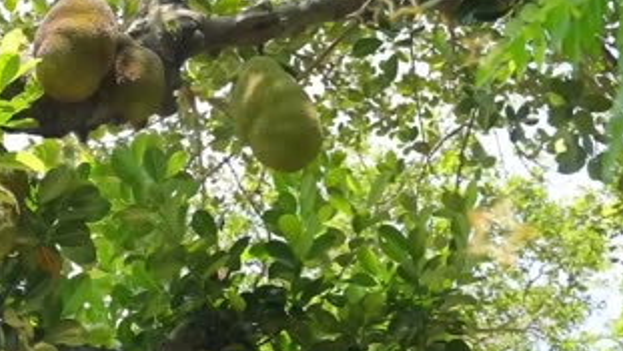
Looking through the camera, the thick branch at 145,29 is about 4.35 m away.
Seen from the camera, of the cluster of jackfruit at 97,61 and pixel 563,99 the further one is pixel 563,99.
The direct distance between the cluster of jackfruit at 97,61 and the thick branch at 145,29 works out to 0.40 m.
The distance of pixel 171,227 from pixel 563,99 is about 1.39 m.
From where the picture was taken, pixel 171,227 is about 3.95 m away.
Seen from the camera, pixel 297,313 lies at a depth of 3.96 m.
